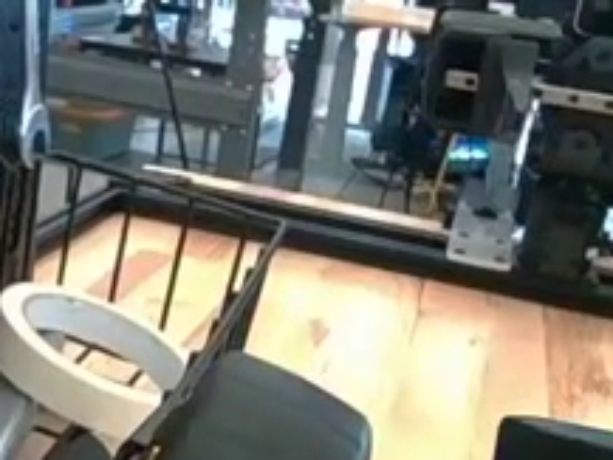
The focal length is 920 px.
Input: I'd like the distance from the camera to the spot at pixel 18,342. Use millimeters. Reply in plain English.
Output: Around 352mm.
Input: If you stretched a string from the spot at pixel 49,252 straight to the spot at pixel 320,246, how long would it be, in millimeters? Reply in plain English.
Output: The distance is about 221mm.
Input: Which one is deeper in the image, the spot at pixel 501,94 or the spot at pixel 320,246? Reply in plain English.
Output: It would be the spot at pixel 320,246.
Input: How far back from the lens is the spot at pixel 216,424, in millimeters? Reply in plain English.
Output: The camera is 223mm from the spot at pixel 216,424.
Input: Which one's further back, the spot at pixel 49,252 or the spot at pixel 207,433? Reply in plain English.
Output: The spot at pixel 49,252, it's more distant.
